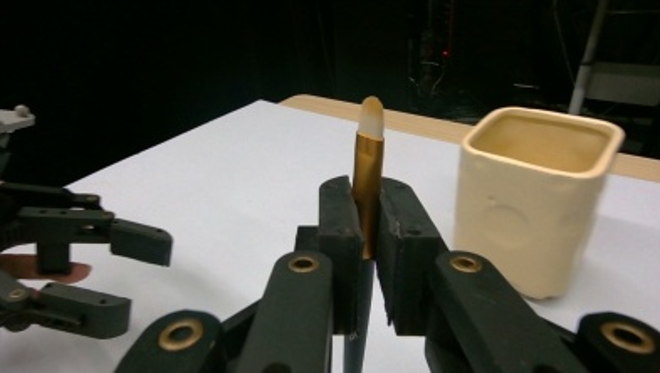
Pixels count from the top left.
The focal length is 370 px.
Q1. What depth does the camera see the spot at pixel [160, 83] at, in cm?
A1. 128.9

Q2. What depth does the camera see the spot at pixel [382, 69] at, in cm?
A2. 165.9

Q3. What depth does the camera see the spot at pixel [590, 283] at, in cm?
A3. 26.8

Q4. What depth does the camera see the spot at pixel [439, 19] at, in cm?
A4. 196.0

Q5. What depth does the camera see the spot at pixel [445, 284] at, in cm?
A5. 6.6

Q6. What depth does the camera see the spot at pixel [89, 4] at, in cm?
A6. 105.0

